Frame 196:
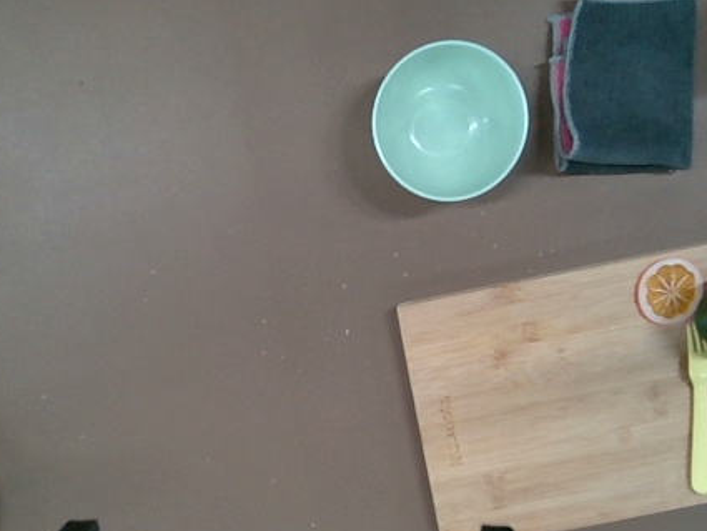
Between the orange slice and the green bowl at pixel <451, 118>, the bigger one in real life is the green bowl.
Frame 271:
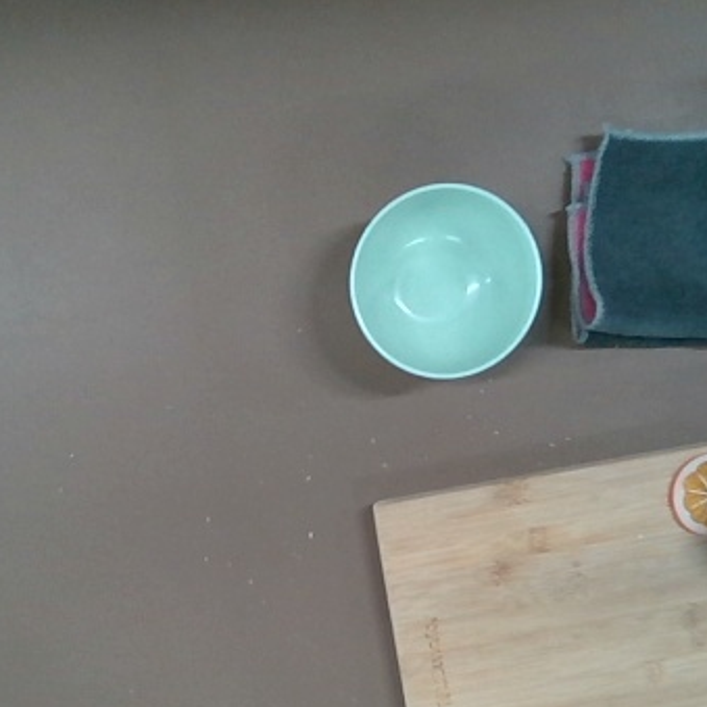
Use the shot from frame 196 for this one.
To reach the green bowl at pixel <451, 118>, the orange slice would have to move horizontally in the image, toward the left.
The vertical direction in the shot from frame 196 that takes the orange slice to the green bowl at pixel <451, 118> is up.
